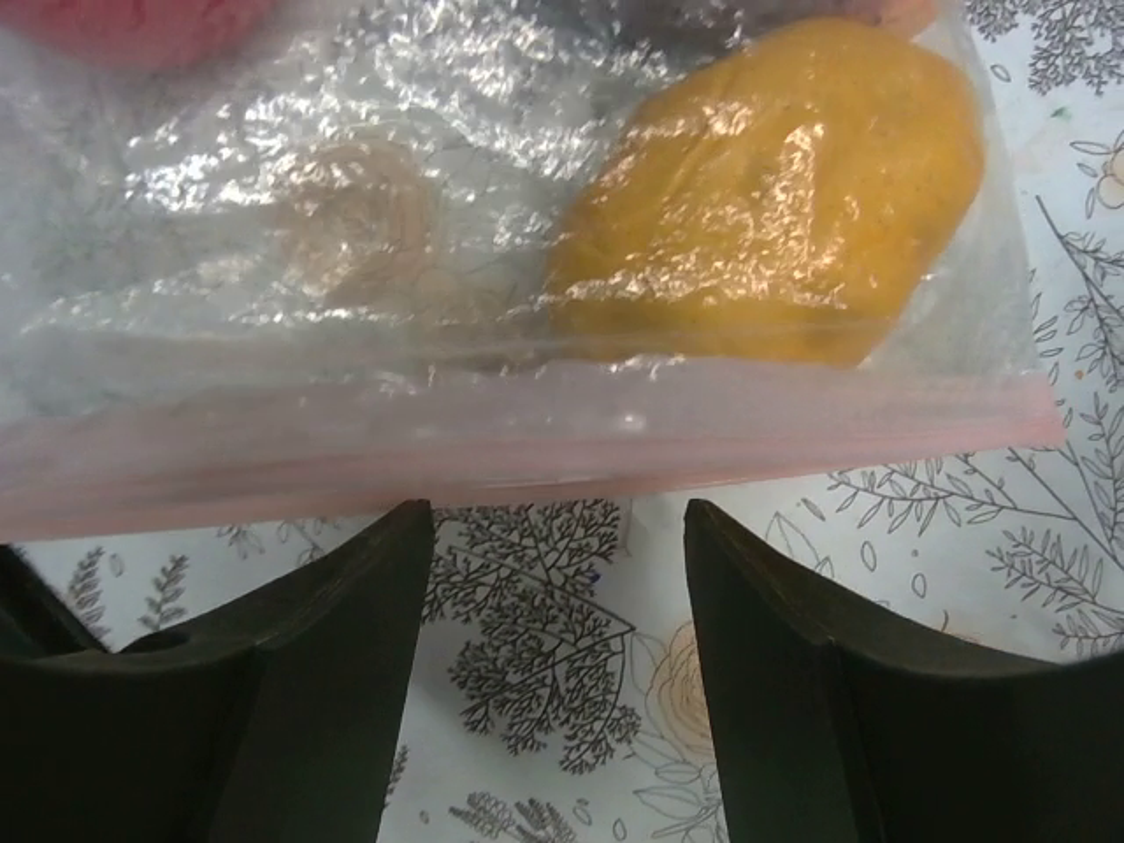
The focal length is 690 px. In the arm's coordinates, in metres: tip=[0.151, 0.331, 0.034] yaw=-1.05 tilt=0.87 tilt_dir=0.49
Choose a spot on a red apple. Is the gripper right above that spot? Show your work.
Red apple: pixel (118, 34)
Where the gripper would land: (554, 507)
Gap right in the image ≈ -0.103 m
Gap up in the image ≈ 0.111 m
Image right, in the arm's axes = (cos(yaw), sin(yaw)) = (cos(-1.05), sin(-1.05)) = (0.498, -0.867)
Image up, in the arm's axes = (-sin(yaw), cos(yaw)) = (0.867, 0.498)
Move = gap right * image right + gap up * image up = -0.103 * (0.498, -0.867) + 0.111 * (0.867, 0.498) = (0.045, 0.145) m
Target = tip + move = (0.151, 0.331) + (0.045, 0.145) = (0.196, 0.476) m
Length of the move = sqrt(0.045^2 + 0.145^2) = 0.152 m
Lined up (within 0.02 m)? 0.152 >= 0.02, so no
